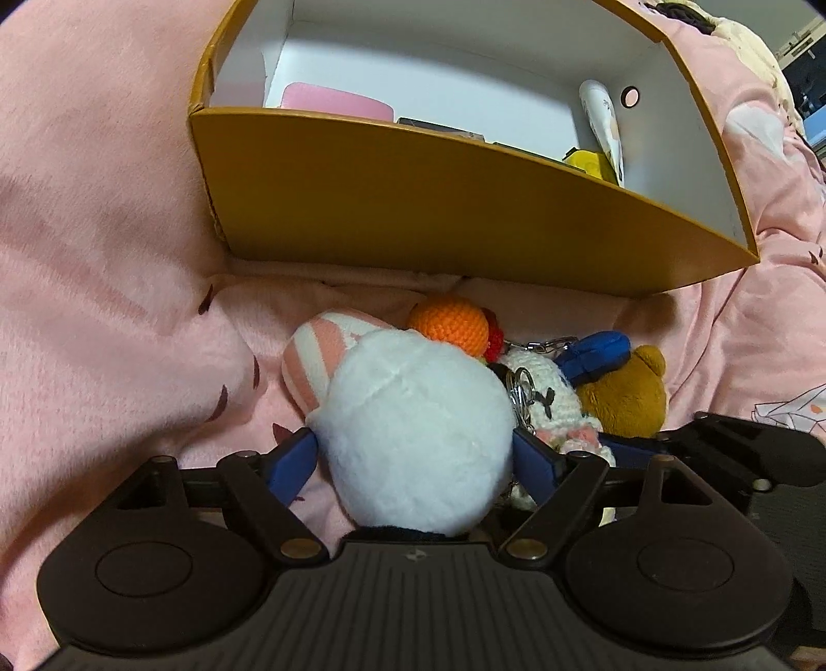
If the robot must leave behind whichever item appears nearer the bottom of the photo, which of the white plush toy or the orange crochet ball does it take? The orange crochet ball.
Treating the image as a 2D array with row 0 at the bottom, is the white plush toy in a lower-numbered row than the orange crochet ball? Yes.
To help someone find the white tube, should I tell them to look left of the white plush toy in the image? No.
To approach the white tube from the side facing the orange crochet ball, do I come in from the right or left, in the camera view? Left.
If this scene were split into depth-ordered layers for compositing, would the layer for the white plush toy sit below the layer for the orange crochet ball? No.
